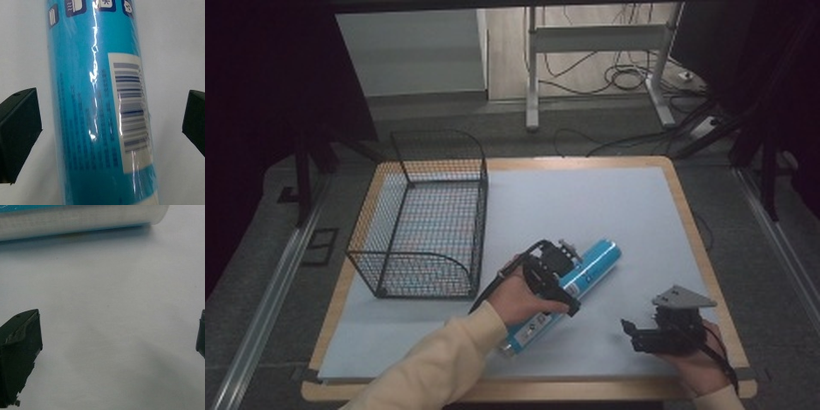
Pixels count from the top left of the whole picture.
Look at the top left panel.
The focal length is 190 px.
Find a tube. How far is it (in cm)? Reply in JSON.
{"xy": [102, 105], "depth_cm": 9.2}
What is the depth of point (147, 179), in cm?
9.6
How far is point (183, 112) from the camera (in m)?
0.152
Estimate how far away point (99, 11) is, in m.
0.095
